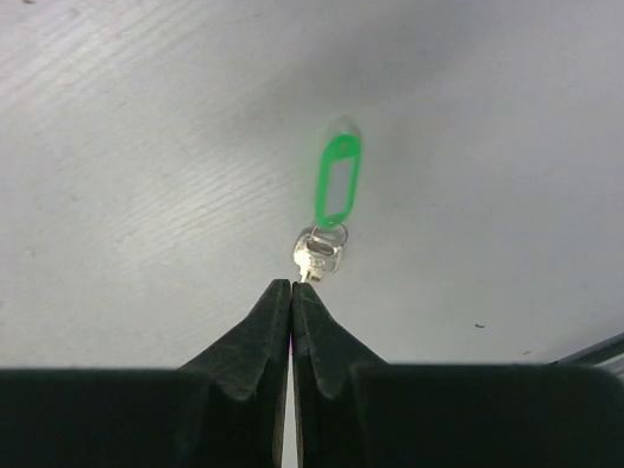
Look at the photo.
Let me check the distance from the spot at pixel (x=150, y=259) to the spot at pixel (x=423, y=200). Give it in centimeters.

14.2

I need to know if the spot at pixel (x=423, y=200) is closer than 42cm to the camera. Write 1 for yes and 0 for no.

1

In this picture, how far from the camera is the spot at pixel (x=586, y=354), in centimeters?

30.4

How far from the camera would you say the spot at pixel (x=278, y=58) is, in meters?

0.199

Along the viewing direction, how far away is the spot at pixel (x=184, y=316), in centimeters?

25.4

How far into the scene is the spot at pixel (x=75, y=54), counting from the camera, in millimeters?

188

